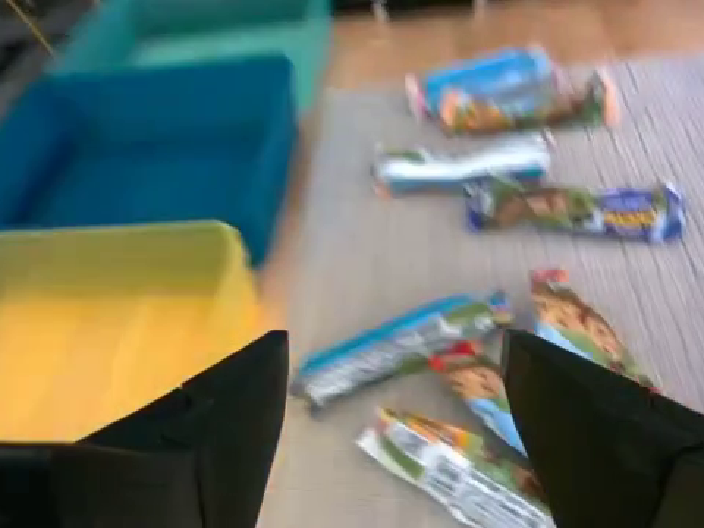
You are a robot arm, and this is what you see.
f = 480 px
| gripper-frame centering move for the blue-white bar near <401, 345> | Right 2.5 centimeters, then down 7.8 centimeters |
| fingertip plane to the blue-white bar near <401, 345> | 14.2 centimeters |
